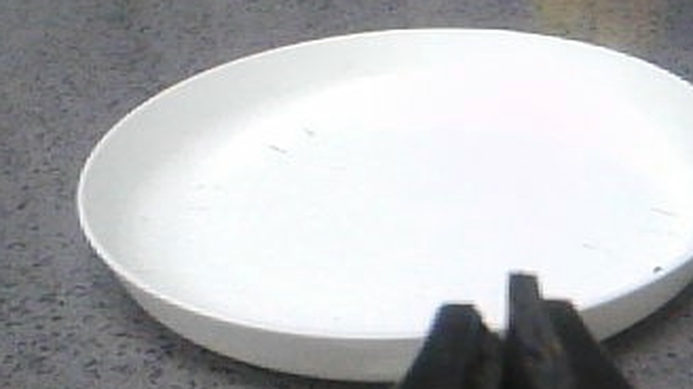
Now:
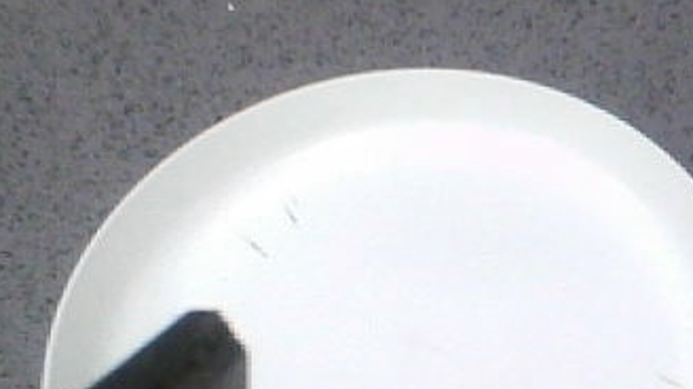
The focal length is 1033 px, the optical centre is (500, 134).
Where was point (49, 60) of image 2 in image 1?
[90, 58]
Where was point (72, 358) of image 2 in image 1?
[100, 180]
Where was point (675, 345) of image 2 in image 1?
[667, 194]
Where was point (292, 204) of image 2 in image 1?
[307, 127]
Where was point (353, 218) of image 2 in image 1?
[364, 136]
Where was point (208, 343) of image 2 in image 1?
on the gripper
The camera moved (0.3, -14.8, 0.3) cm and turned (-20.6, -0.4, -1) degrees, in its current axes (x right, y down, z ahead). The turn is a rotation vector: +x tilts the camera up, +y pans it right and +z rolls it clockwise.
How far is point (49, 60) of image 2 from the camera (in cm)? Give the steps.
Same point in image 1: (90, 58)
Lens distortion: small
Without the rotation = (90, 58) rotated by (20.6, 0.4, 1) degrees = (63, -351)
Disparity in y = -351 − 60 = -411 px
Pixels from centre = -351 − 134 = -485 px
Depth = (focal length × move down − pixels from centre × move ahead) / disparity = (1033 × (-14.8) − (-485) × 0.3) / (-411) = (-15288.4 − (-145.5)) / (-411) = -15142.9 / (-411) = 36.8 cm
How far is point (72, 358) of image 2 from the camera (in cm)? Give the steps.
Same point in image 1: (100, 180)
Lens distortion: small
Without the rotation = (100, 180) rotated by (20.6, 0.4, 1) degrees = (90, -210)
Disparity in y = -210 − 358 = -568 px
Pixels from centre = -210 − 134 = -344 px
Depth = (focal length × move down − pixels from centre × move ahead) / disparity = (1033 × (-14.8) − (-344) × 0.3) / (-568) = (-15288.4 − (-103.2)) / (-568) = -15185.2 / (-568) = 26.7 cm
